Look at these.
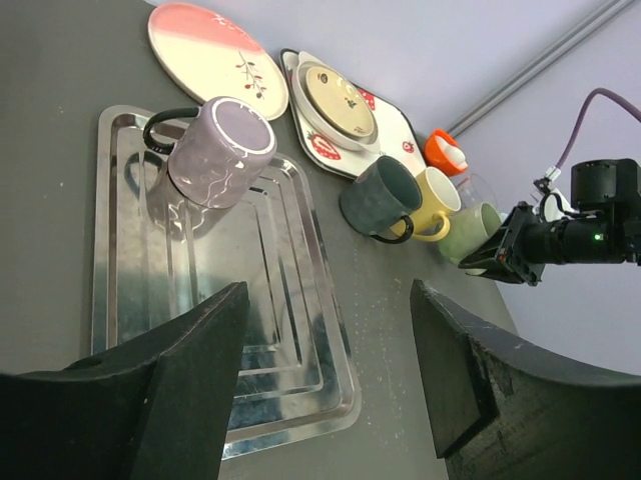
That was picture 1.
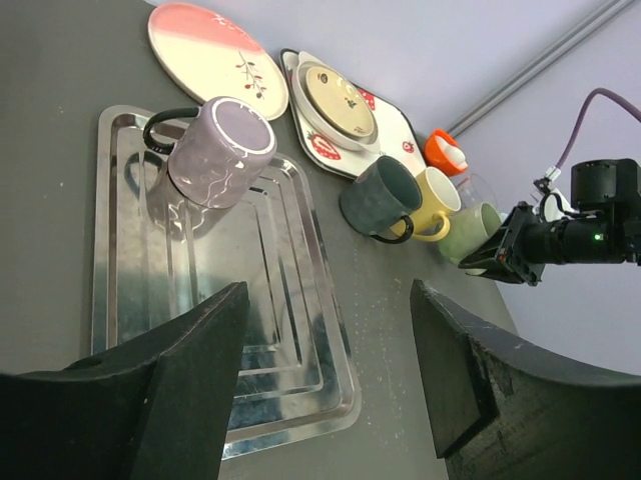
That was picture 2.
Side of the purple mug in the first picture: left.
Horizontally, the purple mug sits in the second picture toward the left.
